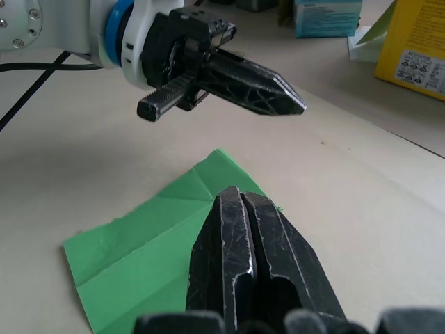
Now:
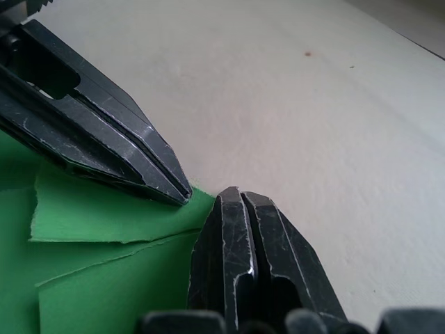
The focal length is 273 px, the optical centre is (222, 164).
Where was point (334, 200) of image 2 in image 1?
[340, 219]
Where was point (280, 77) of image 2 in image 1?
[306, 157]
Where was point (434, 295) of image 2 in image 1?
[398, 263]
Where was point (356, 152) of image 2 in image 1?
[352, 195]
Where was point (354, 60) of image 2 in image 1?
[350, 145]
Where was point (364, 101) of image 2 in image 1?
[357, 167]
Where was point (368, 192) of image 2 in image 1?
[360, 214]
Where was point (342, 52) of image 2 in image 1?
[342, 140]
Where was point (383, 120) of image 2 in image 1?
[368, 177]
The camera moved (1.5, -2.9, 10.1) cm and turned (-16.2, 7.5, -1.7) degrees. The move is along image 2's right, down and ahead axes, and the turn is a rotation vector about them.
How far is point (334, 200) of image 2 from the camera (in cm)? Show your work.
Same point in image 1: (340, 219)
Lens distortion: small
With the camera's turn undone = (340, 219) rotated by (16.2, -7.5, 1.7) degrees = (297, 143)
Disparity in y = 143 - 200 = -57 px
Pixels from centre = 143 - 164 = -21 px
Depth = (focal length * move down - pixels from centre * move ahead) / disparity = (273 * (-2.9) - (-21) * 10.1) / (-57) = (-791.7 - (-212.1)) / (-57) = -579.6 / (-57) = 10.2 cm
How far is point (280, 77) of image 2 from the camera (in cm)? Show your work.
Same point in image 1: (306, 157)
Lens distortion: small
With the camera's turn undone = (306, 157) rotated by (16.2, -7.5, 1.7) degrees = (272, 81)
Disparity in x = 272 - 280 = -8 px, too small to triangulate
Depth by eye ~ 13.6 cm
